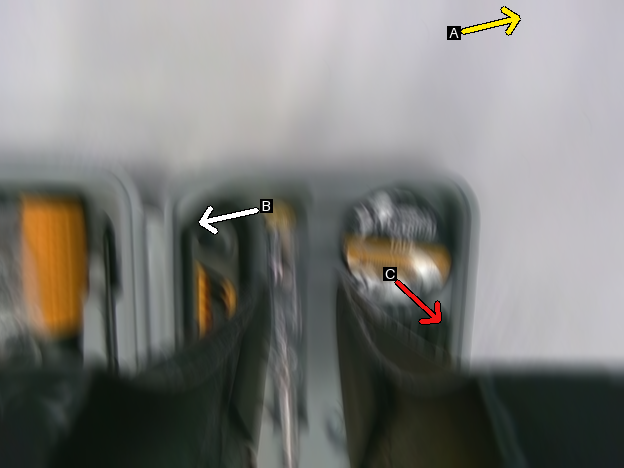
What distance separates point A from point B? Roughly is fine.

roughly 158 mm

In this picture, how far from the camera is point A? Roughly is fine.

161 mm or so.

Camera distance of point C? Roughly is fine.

I'd estimate 161 mm.

